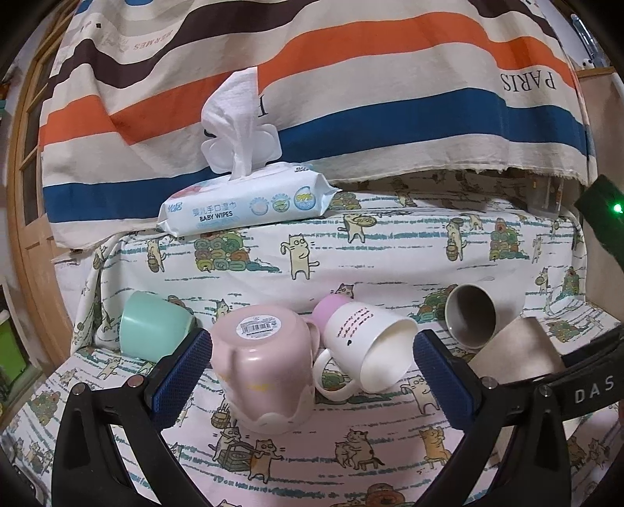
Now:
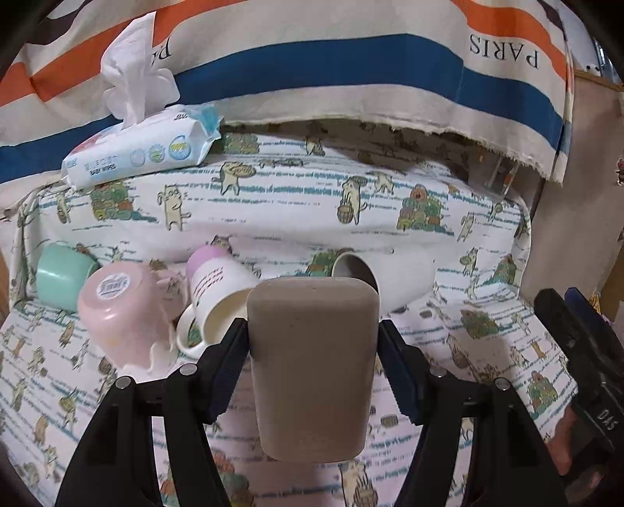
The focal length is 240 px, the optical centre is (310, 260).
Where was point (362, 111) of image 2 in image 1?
[448, 161]
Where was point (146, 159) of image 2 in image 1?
[269, 208]
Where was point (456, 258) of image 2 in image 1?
[532, 281]
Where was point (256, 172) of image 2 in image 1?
[376, 222]
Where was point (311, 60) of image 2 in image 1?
[398, 120]
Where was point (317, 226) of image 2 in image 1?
[432, 266]
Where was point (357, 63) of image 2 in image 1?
[434, 119]
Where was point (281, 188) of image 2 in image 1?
[399, 234]
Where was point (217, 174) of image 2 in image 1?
[341, 224]
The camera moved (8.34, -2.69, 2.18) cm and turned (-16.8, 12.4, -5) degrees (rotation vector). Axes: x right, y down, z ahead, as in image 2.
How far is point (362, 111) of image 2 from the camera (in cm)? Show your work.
In image 1: (448, 161)
Lens distortion: too large to triangulate
Depth by eye: about 22.5 cm
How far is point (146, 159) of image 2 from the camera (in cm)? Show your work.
In image 1: (269, 208)
Lens distortion: too large to triangulate
Depth by eye: about 19.0 cm
